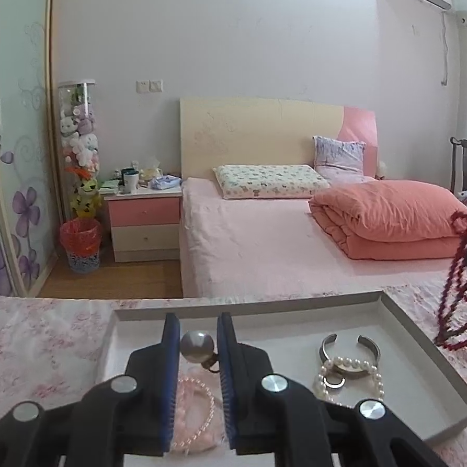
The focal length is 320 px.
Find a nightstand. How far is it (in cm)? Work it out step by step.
Position in the image: (143, 220)
Endpoints: (142, 187), (145, 260)
Apparent size = √((145 − 142)² + (260 − 187)²) = 73 px
Physical size ≈ 46.0 cm
Depth = focal length × physical size ÷ apparent size = 320 × 46.0 ÷ 73 = 201.6 cm
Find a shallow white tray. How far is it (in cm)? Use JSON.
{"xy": [430, 397], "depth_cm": 22.7}
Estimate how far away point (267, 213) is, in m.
1.58
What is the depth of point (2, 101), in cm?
126.1
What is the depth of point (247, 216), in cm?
153.6
